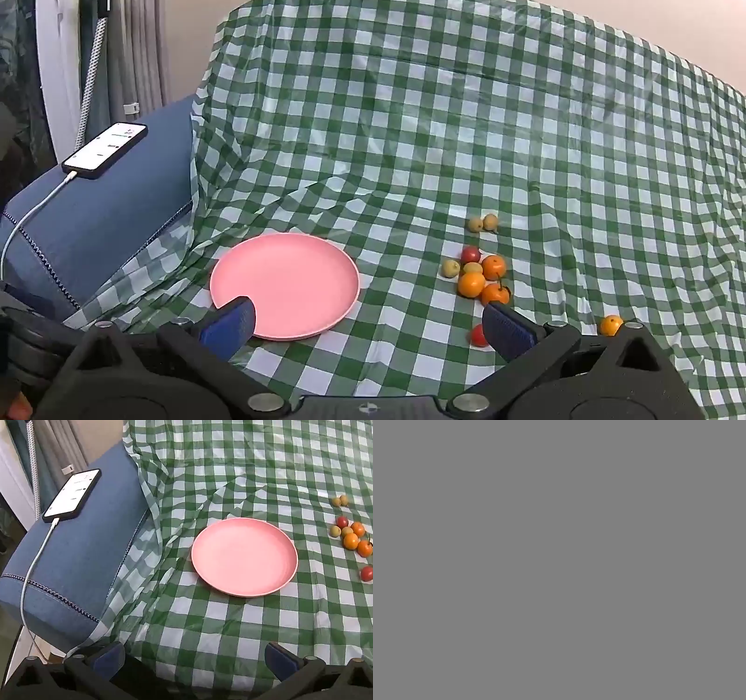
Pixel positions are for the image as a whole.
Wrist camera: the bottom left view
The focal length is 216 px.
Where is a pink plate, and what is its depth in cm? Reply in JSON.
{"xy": [244, 557], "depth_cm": 39.8}
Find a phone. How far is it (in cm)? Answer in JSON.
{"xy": [72, 495], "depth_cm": 31.5}
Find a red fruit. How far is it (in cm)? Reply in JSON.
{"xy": [367, 574], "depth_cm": 32.2}
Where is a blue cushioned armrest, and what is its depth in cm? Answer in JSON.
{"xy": [86, 560], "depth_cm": 29.1}
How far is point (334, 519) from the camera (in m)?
0.43
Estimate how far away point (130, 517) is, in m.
0.41
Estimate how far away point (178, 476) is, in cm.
54.3
